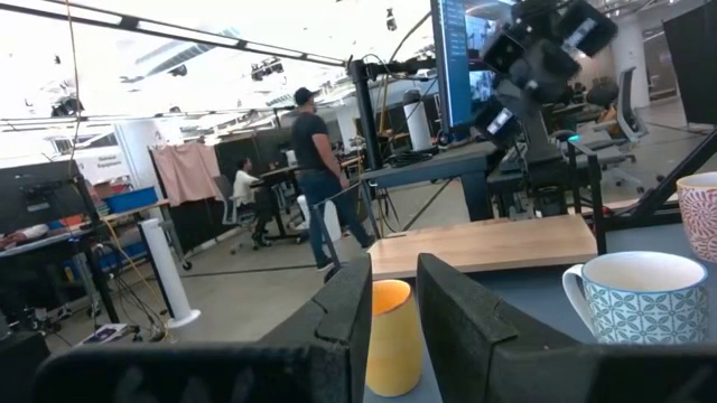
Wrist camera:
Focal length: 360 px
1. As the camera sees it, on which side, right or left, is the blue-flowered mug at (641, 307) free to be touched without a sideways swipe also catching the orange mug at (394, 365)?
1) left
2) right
2
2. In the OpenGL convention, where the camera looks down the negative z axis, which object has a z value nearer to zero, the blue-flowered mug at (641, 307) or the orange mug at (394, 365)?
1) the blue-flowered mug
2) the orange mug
1
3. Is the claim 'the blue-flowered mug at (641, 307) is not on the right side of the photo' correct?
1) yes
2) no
2
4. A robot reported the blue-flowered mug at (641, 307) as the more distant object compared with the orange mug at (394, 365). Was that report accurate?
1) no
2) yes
1
